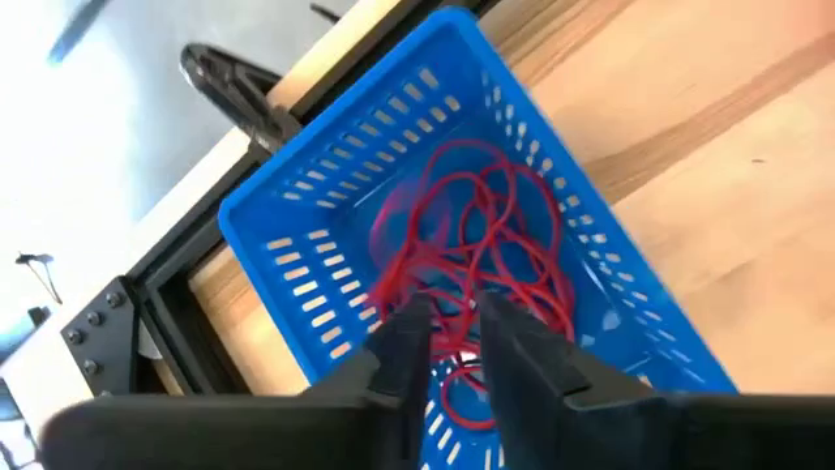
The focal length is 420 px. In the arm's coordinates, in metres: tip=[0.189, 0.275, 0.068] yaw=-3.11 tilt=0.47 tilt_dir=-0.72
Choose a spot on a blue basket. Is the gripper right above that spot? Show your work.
Blue basket: pixel (439, 93)
Where the gripper would land: (503, 279)
Offset right in the picture: about -0.020 m
Offset up in the picture: about 0.071 m
Picture right, in the arm's axes = (cos(yaw), sin(yaw)) = (cos(-3.11), sin(-3.11)) = (-1.000, -0.032)
Picture up, in the arm's axes = (-sin(yaw), cos(yaw)) = (0.032, -1.000)
Move = offset right * picture right + offset up * picture up = -0.020 * (-1.000, -0.032) + 0.071 * (0.032, -1.000) = (0.022, -0.070) m
Goal = tip + move = (0.189, 0.275) + (0.022, -0.070) = (0.211, 0.205) m
Distance to move = sqrt(0.022^2 + (-0.070)^2) = 0.073 m
Lined up (within 0.02 m)? 0.073 >= 0.02, so no
